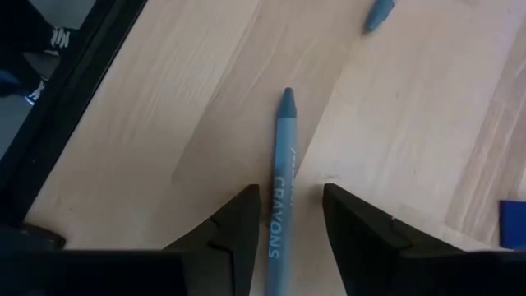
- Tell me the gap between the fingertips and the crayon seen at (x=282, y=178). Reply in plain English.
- From the end effector fingertips to the crayon seen at (x=282, y=178) it is 1.2 cm.
